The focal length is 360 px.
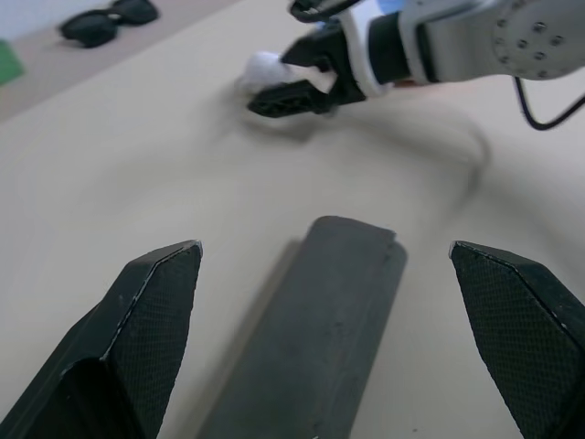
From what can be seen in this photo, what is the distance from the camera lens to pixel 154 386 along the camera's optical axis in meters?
0.069

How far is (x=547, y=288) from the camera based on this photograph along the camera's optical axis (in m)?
0.070

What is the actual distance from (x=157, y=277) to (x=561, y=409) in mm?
78

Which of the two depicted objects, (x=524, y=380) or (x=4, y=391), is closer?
(x=524, y=380)

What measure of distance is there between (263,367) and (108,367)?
11.4cm

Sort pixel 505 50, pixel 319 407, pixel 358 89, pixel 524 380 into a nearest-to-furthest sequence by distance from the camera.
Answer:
pixel 524 380 → pixel 319 407 → pixel 505 50 → pixel 358 89

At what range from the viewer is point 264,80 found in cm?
33.6

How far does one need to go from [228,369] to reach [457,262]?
0.136m

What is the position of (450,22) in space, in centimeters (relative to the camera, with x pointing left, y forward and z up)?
(-10.1, 22.8, 12.8)

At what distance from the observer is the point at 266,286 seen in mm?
219

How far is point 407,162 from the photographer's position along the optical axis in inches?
11.35

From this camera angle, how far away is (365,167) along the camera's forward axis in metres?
0.285

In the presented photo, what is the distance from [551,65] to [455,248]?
0.184 metres

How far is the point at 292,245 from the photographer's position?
0.238 m

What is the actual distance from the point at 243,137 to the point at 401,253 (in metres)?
0.178

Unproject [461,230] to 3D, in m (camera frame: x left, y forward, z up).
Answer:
(-0.114, 0.243, -0.007)

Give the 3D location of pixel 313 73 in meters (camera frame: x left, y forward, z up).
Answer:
(-0.018, 0.307, 0.127)

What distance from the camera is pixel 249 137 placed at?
31.6 centimetres

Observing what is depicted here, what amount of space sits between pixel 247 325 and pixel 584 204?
250 mm

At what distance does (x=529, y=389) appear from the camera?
0.069m

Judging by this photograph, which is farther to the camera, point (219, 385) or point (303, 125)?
point (303, 125)

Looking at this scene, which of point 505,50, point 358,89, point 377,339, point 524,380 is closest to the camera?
point 524,380

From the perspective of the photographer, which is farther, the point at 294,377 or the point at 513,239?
the point at 513,239
